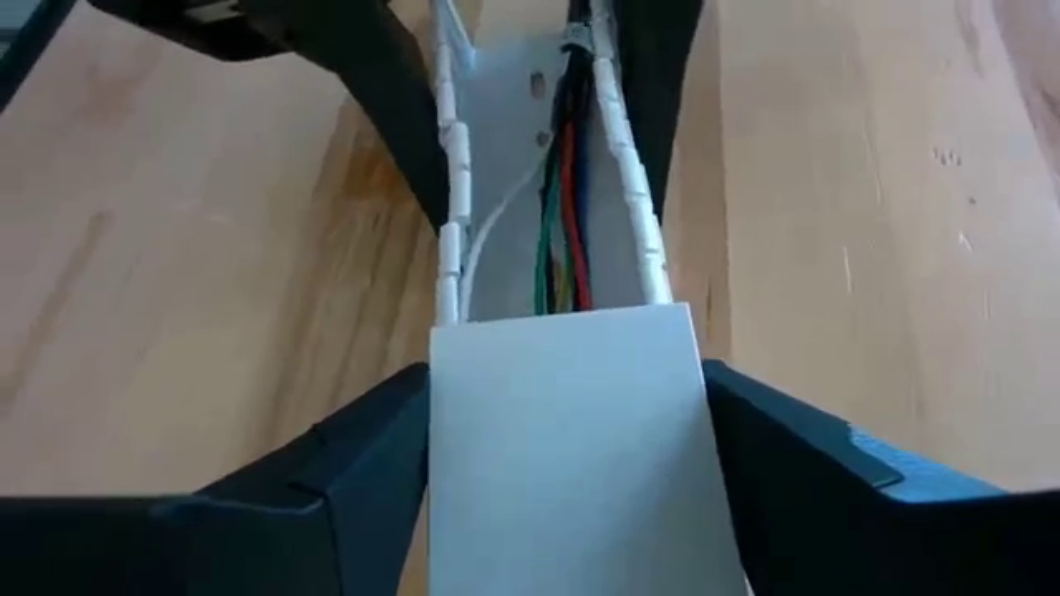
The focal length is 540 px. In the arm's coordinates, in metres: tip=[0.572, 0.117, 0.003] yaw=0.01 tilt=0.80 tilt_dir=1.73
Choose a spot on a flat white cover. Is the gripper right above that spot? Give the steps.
Flat white cover: pixel (563, 434)
Spot straight below the gripper: (579, 389)
Offset right in the picture ~ -0.001 m
Offset up in the picture ~ -0.013 m
Picture right, in the arm's axes = (cos(yaw), sin(yaw)) = (cos(0.01), sin(0.01)) = (1.000, 0.010)
Picture up, in the arm's axes = (-sin(yaw), cos(yaw)) = (-0.010, 1.000)
Move = offset right * picture right + offset up * picture up = -0.001 * (1.000, 0.010) + (-0.013) * (-0.010, 1.000) = (-0.001, -0.013) m
New position = tip + move = (0.572, 0.117) + (-0.001, -0.013) = (0.571, 0.104) m
Length of the move = sqrt((-0.001)**2 + (-0.013)**2) = 0.013 m
Lined up (within 0.02 m)? 0.013 < 0.02, so yes
